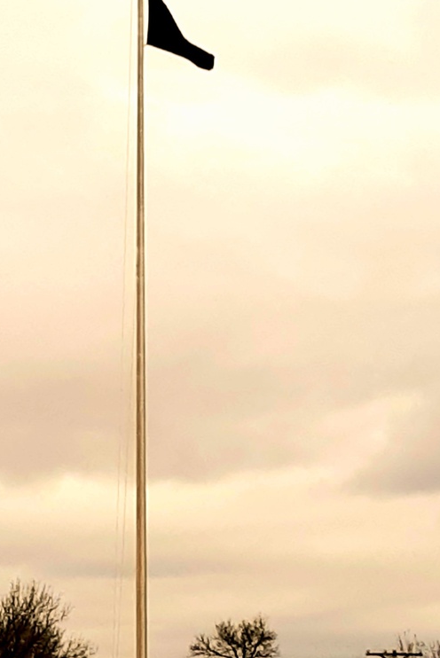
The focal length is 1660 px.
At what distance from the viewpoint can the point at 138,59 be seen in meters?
31.9

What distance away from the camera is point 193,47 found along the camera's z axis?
3103cm

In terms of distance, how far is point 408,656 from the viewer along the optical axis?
64.4 metres

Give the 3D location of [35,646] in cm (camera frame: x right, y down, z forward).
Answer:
(-567, 977, 5095)

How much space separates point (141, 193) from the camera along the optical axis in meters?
31.8

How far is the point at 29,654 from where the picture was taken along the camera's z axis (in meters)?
50.3

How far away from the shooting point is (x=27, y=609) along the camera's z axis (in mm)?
54461

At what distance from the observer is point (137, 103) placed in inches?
1268

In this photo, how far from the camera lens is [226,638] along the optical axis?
54.4m

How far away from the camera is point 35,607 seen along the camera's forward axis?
55372mm
